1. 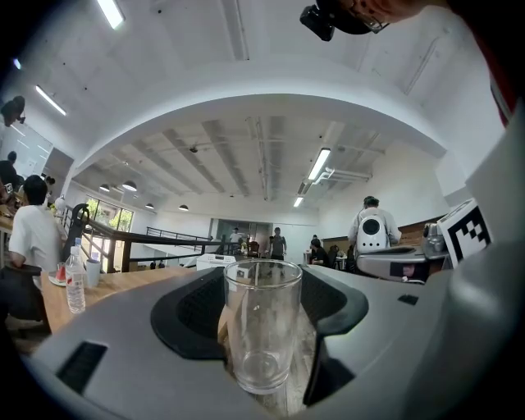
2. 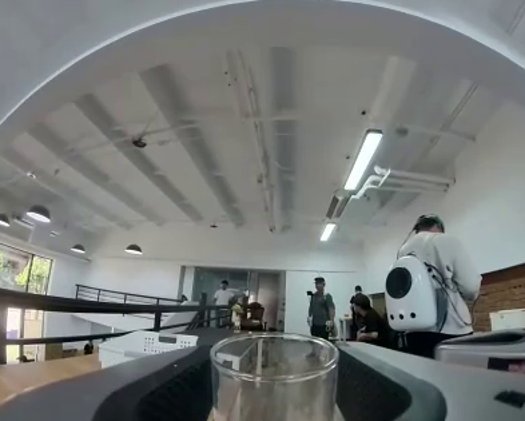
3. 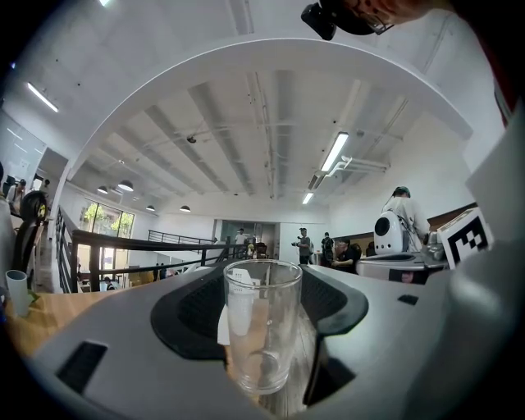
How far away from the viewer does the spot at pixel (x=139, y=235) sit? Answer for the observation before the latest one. Roughly 23.2ft.
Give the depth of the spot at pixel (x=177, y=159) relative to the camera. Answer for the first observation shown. 13.5ft from the camera.
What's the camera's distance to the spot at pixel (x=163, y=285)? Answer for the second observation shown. Approximately 20.5ft.
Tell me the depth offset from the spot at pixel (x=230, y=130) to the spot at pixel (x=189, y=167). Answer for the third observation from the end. It's 6.2ft deeper.
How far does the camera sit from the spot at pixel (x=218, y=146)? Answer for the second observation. Estimated at 11.8ft.
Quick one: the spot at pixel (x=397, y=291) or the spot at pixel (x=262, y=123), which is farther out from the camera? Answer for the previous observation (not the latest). The spot at pixel (x=262, y=123), by depth.
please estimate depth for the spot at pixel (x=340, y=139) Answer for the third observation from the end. Depth: 7.6ft.
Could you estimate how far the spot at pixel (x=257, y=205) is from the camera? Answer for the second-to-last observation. Somewhere near 18.2ft.
